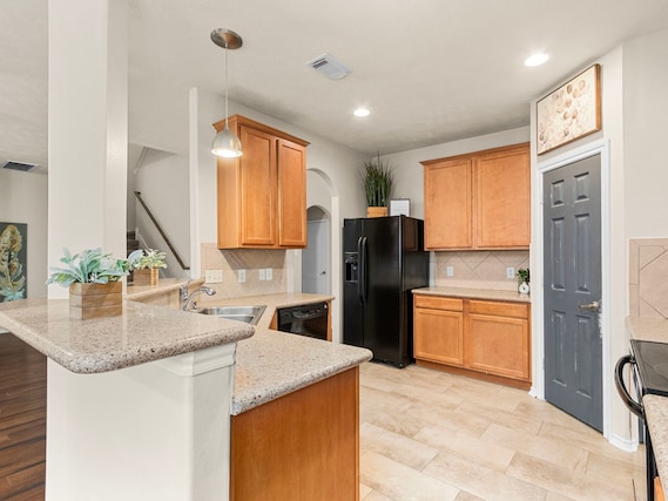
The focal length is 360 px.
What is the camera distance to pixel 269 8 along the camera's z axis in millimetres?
2058

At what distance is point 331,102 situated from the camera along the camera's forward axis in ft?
10.9

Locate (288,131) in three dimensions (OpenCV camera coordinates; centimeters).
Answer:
(-49, -126, 386)

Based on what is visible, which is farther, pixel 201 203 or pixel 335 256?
pixel 335 256

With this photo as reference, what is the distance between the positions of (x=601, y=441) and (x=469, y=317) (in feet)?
4.81

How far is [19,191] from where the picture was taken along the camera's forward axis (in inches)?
243

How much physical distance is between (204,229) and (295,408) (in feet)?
7.81

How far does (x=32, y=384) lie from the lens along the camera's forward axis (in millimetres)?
3671

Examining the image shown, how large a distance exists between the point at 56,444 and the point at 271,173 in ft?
7.87

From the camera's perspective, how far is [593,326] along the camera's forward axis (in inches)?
101

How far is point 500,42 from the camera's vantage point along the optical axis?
2.37 m

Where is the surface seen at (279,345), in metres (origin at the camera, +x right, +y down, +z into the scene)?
(-0.21, 0.37, 1.41)

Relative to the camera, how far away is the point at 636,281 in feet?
7.42

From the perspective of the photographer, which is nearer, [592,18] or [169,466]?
[169,466]

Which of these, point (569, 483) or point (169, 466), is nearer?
point (169, 466)

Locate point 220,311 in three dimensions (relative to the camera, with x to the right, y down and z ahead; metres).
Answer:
(-0.88, 0.47, 2.80)

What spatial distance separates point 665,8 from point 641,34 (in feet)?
0.77

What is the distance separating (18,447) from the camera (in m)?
2.46

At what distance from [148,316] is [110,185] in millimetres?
803

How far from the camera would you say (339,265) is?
451 cm

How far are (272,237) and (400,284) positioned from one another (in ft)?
5.09

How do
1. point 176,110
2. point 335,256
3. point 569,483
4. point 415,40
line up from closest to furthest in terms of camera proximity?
1. point 569,483
2. point 415,40
3. point 176,110
4. point 335,256

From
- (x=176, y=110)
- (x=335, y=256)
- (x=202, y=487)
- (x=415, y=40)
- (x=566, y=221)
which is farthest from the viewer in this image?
(x=335, y=256)
